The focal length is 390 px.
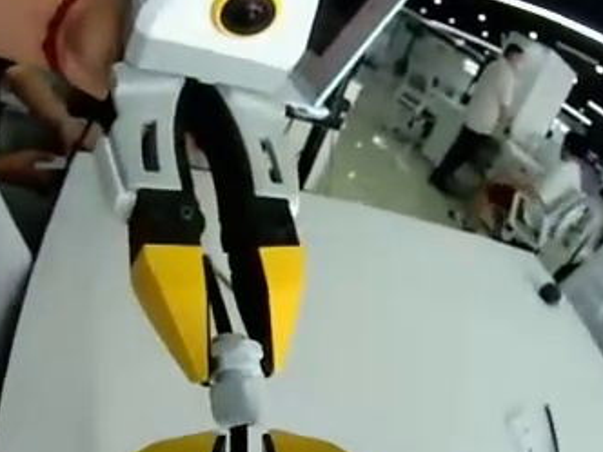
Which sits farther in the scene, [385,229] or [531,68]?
[531,68]

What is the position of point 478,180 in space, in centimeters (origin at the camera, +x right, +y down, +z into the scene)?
(179.5, -46.4, 358.5)

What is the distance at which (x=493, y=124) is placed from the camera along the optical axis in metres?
3.28

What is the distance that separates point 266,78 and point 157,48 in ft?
0.17

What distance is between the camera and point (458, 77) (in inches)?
175.17

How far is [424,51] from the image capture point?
4.74 meters

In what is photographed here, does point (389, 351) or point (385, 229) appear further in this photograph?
point (385, 229)

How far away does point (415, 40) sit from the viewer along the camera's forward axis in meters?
4.82

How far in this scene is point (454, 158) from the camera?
145.17 inches

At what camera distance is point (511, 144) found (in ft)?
10.92

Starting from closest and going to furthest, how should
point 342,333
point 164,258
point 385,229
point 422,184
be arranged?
point 164,258, point 342,333, point 385,229, point 422,184

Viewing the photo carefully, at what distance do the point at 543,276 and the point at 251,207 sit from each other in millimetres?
1058

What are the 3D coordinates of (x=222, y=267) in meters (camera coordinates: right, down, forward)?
(-0.090, 0.048, 0.433)

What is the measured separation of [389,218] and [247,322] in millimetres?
626

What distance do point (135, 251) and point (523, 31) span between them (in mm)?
5943

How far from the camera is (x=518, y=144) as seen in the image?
3.53m

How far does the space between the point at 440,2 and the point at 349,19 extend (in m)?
5.39

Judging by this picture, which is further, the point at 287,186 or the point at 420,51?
the point at 420,51

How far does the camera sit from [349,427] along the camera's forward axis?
33.3cm

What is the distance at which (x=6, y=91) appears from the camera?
31.29 inches

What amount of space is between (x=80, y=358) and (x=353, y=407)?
261 mm

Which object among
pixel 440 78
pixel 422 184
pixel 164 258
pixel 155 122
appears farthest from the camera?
pixel 440 78

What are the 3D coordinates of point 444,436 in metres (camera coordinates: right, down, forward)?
(0.171, 0.228, 0.367)
